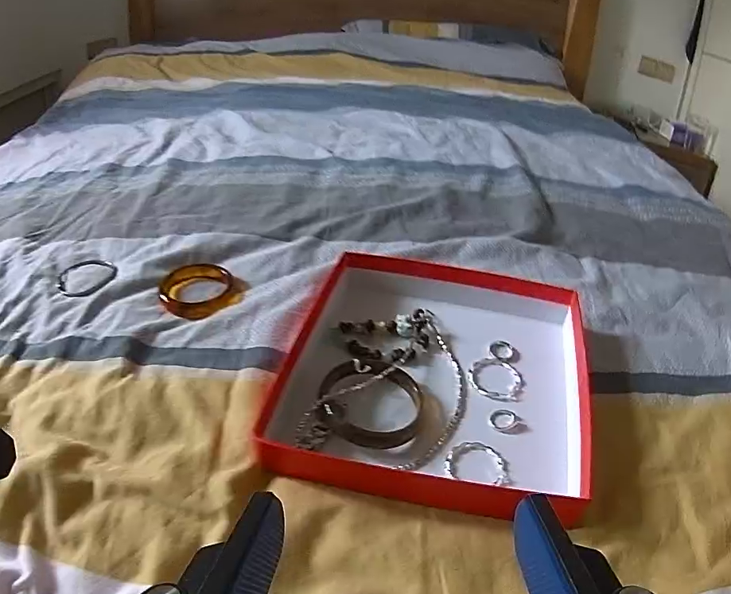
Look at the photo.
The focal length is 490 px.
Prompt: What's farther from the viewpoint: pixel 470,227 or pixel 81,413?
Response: pixel 470,227

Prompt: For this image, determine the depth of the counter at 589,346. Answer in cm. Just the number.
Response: No counter in this image.

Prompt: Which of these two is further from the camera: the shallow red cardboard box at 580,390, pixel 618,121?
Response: pixel 618,121

